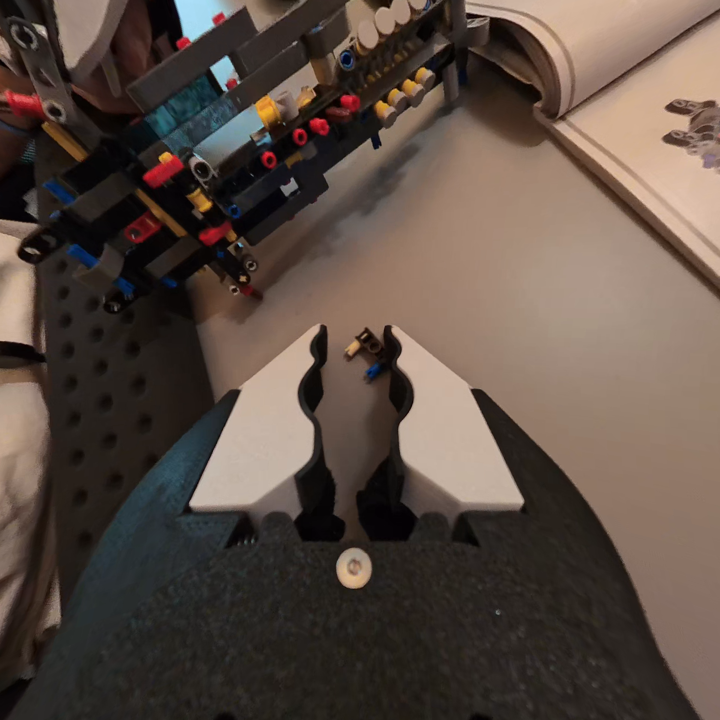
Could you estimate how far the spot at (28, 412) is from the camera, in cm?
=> About 19.4cm from the camera.
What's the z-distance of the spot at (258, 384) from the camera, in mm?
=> Close to 96mm.
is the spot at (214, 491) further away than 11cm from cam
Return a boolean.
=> False
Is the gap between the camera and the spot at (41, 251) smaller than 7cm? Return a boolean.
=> False
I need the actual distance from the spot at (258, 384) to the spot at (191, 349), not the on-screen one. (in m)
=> Just about 0.102m.
